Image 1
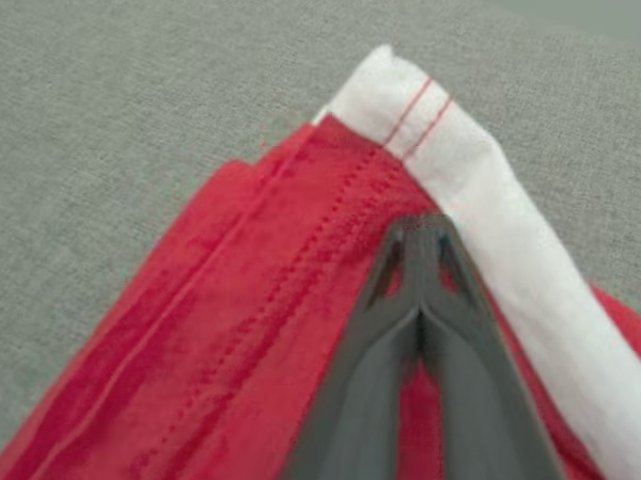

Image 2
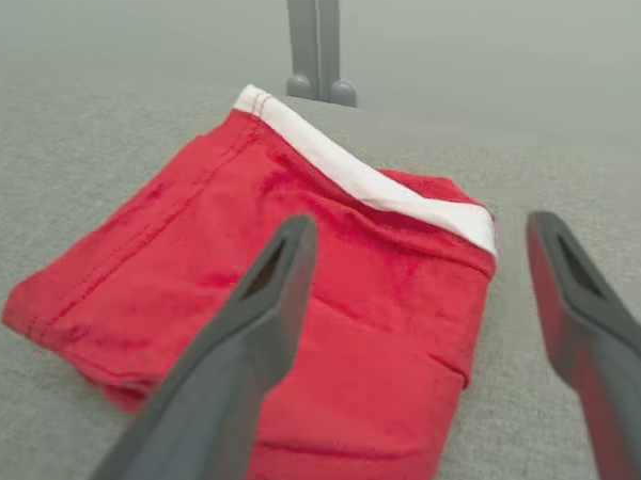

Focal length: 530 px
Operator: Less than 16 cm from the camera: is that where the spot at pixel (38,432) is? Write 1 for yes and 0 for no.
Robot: 0
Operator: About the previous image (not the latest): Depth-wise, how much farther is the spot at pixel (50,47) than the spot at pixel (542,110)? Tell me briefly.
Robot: 3.7 cm.
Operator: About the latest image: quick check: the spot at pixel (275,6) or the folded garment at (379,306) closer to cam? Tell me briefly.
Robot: Going with the folded garment at (379,306).
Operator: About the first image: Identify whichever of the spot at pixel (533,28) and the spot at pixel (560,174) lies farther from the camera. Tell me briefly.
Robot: The spot at pixel (533,28) is more distant.
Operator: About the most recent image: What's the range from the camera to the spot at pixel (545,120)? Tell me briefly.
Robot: The spot at pixel (545,120) sits about 69.4 cm away.
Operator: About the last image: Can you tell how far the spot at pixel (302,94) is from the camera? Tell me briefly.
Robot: About 79.9 cm from the camera.
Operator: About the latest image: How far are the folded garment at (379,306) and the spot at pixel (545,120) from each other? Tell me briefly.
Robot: It comes to 59.2 cm.
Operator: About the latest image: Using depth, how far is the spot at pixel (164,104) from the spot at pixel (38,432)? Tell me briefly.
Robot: Roughly 27.7 cm in a straight line.
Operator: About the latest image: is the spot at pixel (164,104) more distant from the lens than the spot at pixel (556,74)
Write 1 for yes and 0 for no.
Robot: 0
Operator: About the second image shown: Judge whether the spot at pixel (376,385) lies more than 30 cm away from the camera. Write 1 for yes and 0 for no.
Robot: 0
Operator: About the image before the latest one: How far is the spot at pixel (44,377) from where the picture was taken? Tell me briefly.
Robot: Looks like 14.8 cm.
